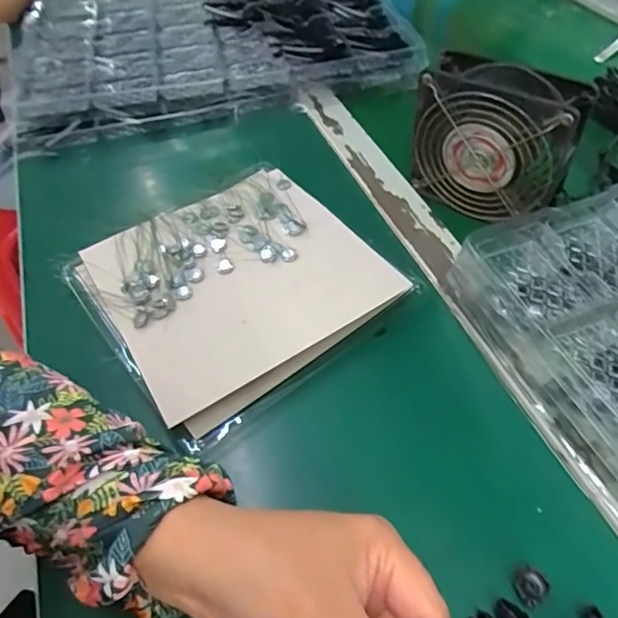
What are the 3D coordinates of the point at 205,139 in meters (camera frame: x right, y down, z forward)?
(-0.115, -0.188, 0.573)

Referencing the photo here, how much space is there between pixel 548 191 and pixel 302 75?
30.3 cm

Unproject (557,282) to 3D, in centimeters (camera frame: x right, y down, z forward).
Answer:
(16.5, -1.8, 35.1)

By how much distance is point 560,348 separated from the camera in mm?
310

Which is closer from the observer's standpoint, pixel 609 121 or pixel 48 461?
pixel 48 461

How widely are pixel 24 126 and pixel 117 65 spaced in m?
0.154

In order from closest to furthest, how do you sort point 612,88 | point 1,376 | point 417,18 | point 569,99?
point 1,376 < point 569,99 < point 612,88 < point 417,18

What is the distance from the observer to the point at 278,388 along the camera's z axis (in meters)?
0.346

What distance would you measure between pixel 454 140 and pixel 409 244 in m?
0.091

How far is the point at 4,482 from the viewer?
247 millimetres

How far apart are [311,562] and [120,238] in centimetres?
30.7

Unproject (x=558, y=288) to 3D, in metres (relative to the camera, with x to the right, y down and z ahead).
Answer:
(0.165, -0.014, 0.349)

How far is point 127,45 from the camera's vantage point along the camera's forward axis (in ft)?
2.089

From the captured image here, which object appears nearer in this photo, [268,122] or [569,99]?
[569,99]

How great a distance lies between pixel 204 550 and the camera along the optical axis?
0.209 meters

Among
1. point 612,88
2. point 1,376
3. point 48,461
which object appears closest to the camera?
point 48,461

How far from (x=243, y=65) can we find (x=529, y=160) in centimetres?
35.8

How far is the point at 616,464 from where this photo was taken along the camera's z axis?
0.306 meters

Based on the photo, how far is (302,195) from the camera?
45.8 cm

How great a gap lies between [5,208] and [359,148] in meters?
0.793

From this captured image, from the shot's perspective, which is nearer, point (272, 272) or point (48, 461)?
point (48, 461)

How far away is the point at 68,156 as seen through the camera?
1.744 feet

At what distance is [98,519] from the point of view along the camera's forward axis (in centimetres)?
22.9
